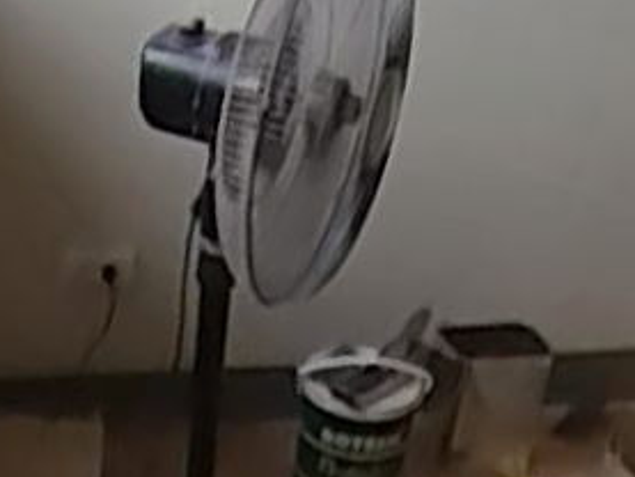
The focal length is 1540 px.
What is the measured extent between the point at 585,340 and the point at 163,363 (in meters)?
0.646

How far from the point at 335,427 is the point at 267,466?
0.157 meters

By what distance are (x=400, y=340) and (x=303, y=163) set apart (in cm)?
64.4

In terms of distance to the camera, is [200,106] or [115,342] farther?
[115,342]

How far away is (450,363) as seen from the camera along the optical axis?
2280 mm

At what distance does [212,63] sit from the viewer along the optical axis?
62.86 inches

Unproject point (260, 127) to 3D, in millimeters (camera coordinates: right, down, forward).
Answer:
(-58, -112, 1558)

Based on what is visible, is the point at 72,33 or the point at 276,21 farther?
the point at 72,33

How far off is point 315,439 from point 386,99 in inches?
27.66

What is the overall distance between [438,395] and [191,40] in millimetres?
907

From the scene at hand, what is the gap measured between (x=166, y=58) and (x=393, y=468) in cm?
79.5

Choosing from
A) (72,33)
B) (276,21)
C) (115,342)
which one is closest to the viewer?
(276,21)

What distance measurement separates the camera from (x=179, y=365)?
84.42 inches

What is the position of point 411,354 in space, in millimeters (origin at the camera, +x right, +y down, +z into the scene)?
(135, 168, 2251)

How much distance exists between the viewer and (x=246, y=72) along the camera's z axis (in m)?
1.565

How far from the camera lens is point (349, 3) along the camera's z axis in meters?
1.697

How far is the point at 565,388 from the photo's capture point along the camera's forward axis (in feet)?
8.100

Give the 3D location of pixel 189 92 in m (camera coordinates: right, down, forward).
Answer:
(-0.135, -0.153, 1.623)

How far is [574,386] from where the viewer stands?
97.78 inches

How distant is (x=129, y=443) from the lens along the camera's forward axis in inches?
86.19

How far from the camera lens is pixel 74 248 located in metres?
2.165

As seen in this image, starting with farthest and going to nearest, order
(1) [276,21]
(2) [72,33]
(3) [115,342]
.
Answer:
(3) [115,342]
(2) [72,33]
(1) [276,21]
